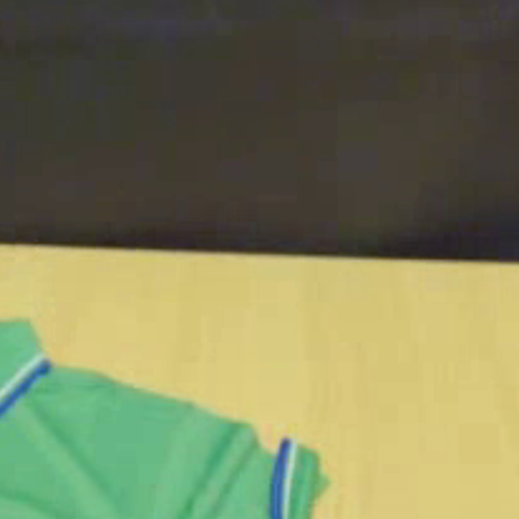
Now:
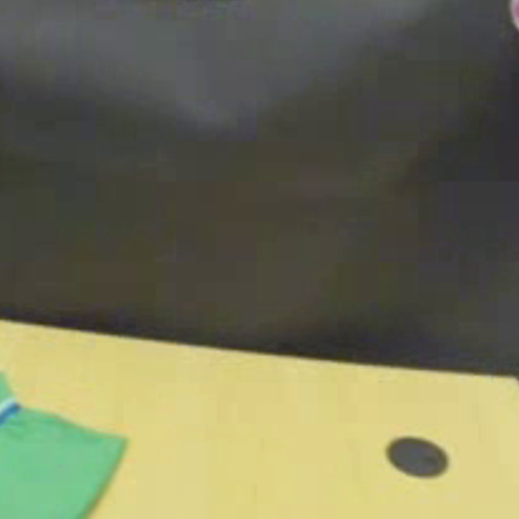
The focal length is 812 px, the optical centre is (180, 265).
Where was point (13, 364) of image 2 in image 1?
[46, 306]
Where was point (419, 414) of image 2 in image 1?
out of view
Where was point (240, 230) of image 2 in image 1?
[329, 102]
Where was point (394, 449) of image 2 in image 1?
out of view
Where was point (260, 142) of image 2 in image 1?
out of view
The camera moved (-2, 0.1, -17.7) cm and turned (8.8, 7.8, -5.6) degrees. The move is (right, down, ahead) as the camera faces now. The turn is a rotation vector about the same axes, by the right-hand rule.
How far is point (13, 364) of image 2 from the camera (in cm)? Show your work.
In image 1: (46, 306)
Lens distortion: too large to triangulate
Estimated depth ~ 69.5 cm
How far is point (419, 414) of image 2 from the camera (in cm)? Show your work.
In image 1: out of view, so can't triangulate
Estimated depth ~ 68.8 cm
